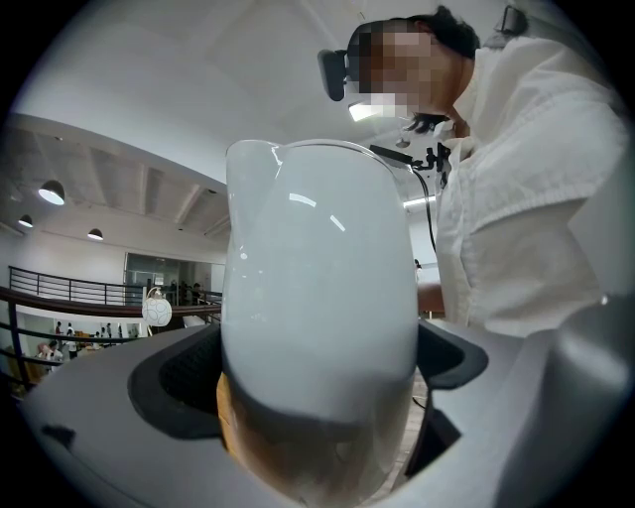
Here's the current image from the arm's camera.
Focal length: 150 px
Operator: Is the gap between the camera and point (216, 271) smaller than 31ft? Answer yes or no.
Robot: Yes
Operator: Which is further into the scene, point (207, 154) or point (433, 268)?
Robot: Point (433, 268)
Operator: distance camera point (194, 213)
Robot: 13.3ft
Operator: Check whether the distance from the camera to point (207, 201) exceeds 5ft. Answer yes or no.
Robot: Yes
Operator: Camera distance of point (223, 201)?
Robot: 12.4ft
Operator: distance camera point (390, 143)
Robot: 7.5ft
